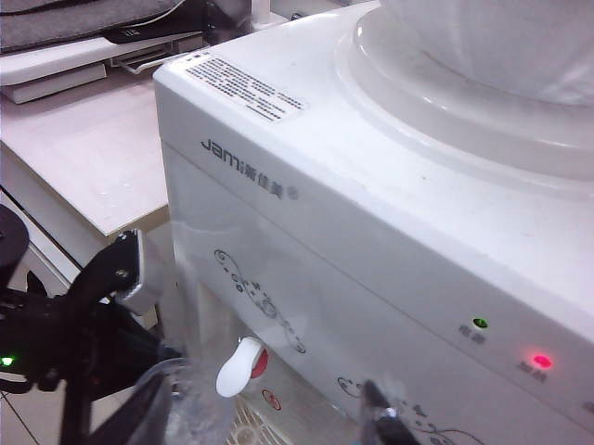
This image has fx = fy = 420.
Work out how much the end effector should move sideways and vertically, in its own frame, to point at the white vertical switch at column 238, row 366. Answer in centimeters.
Go 4 centimeters to the left and 15 centimeters down.
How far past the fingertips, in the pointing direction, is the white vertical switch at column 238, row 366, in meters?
0.13 meters forward.
